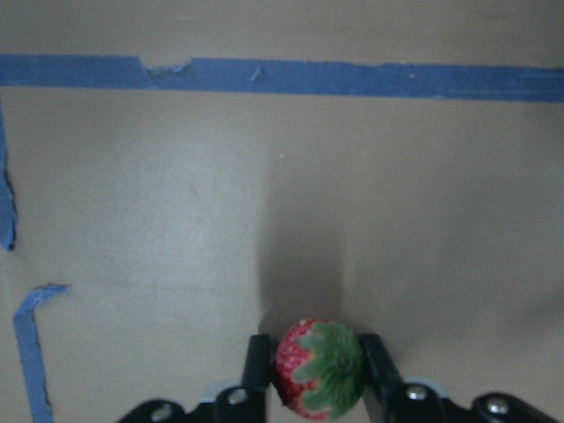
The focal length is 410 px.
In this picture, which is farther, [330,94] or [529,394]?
[529,394]

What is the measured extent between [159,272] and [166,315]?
18 mm

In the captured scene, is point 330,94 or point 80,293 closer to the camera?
point 330,94

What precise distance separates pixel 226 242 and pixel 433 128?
0.259 feet

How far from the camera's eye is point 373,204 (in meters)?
0.137

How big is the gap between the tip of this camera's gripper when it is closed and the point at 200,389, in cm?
4.8

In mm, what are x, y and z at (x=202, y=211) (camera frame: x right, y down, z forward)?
(-28, -1, 142)

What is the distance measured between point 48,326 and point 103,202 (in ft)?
0.194

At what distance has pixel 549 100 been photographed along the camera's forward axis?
0.124 meters

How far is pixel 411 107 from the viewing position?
5.02 inches

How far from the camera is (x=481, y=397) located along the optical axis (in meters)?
0.109

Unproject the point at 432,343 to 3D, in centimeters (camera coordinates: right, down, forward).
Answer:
(5.5, 4.8, 15.1)

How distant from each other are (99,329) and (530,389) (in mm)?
166

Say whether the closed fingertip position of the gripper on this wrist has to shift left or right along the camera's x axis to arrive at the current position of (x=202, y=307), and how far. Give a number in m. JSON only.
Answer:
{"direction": "left", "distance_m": 0.043}

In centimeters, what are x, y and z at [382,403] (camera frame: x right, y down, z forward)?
(2.9, 5.6, 12.0)

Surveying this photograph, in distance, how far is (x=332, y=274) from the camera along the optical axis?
5.74 inches

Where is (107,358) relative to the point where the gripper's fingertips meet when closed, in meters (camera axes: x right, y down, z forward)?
(-0.083, 0.000, 0.003)

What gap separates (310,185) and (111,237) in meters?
0.074

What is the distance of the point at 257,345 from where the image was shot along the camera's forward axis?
5.83 inches

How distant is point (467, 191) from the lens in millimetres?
134

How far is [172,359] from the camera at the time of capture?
161 mm

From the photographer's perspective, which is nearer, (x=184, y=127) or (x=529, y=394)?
(x=184, y=127)

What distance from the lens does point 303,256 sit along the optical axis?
145mm

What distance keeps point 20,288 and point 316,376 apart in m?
0.117
